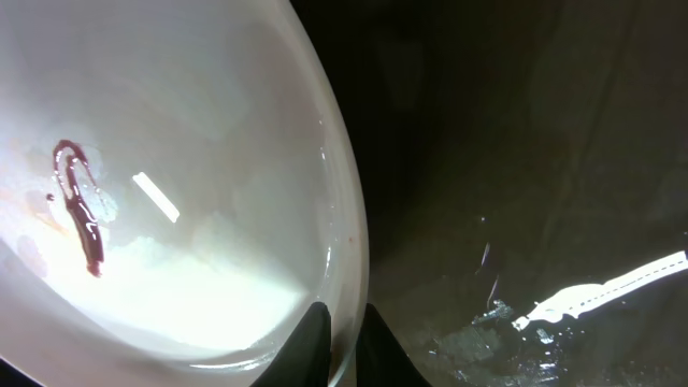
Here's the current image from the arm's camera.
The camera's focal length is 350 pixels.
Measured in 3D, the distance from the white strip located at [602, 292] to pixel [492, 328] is 31 mm.
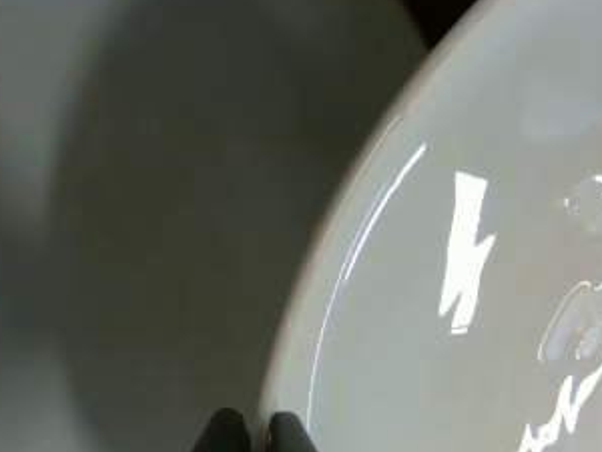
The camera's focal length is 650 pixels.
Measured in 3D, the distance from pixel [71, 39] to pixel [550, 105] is 80 mm.
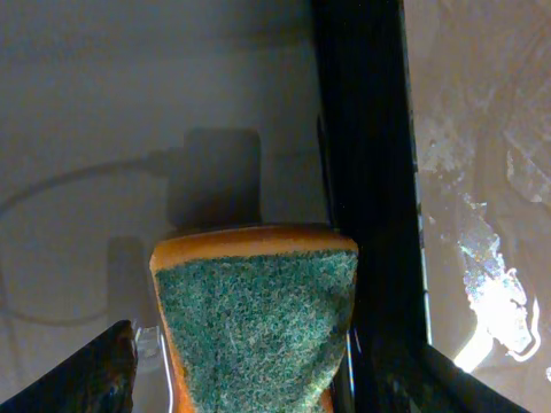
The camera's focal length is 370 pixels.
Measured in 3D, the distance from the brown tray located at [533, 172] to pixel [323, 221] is 76 mm.
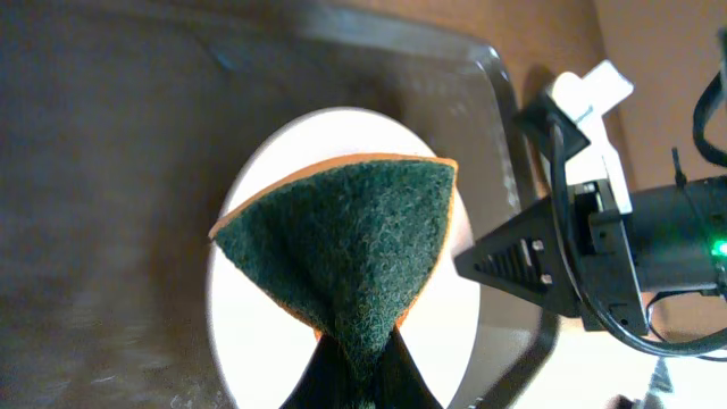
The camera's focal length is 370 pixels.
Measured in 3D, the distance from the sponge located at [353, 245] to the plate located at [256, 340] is 114 mm.
